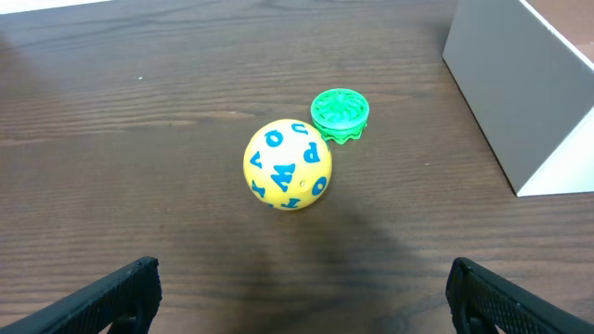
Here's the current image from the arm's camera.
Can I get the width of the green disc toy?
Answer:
Approximately 4.9 centimetres.
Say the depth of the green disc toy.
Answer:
Approximately 26.6 centimetres.
